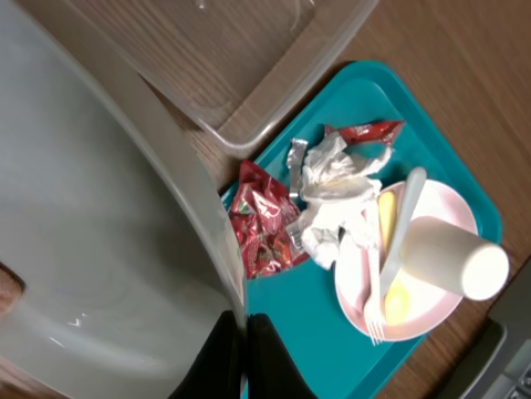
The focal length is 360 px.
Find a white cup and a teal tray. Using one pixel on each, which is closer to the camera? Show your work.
White cup: at (450, 258), depth ≈ 34.4 cm
Teal tray: at (347, 367), depth ≈ 42.3 cm
Compare the depths: 34.4 < 42.3
Closer to the camera: white cup
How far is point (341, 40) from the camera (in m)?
0.254
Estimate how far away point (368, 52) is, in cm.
36.7
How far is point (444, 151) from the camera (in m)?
0.394
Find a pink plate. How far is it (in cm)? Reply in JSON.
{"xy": [444, 205], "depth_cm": 40.1}
